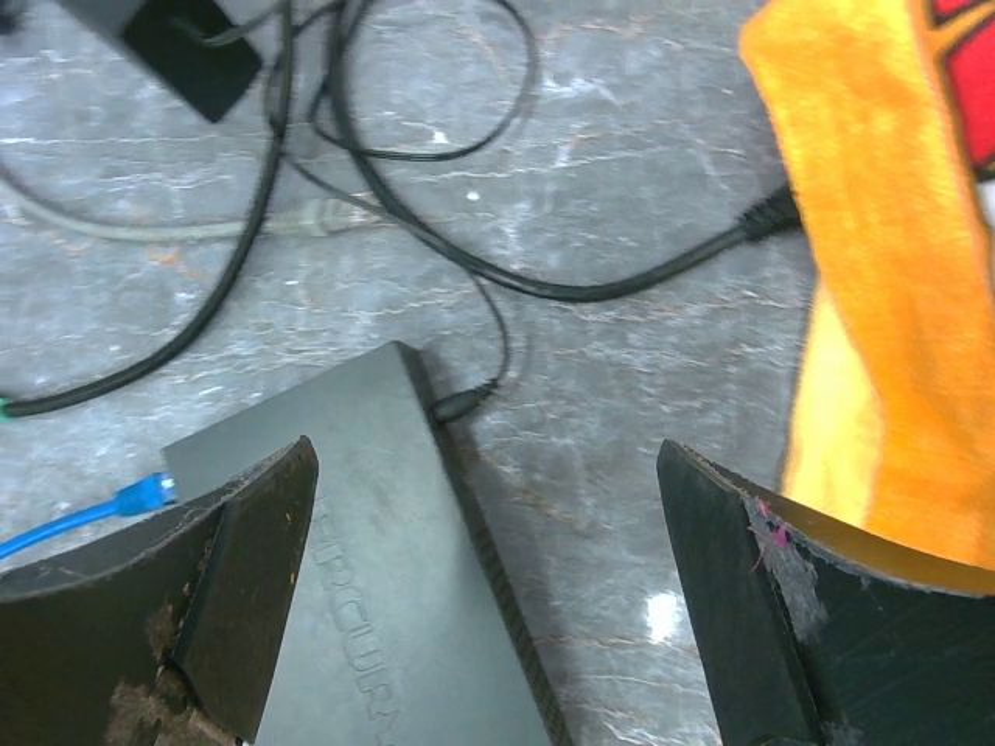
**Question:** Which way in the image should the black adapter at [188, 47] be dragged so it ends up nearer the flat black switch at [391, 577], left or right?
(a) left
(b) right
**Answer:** b

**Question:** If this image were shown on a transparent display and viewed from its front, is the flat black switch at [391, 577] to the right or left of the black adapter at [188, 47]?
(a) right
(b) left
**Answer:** a

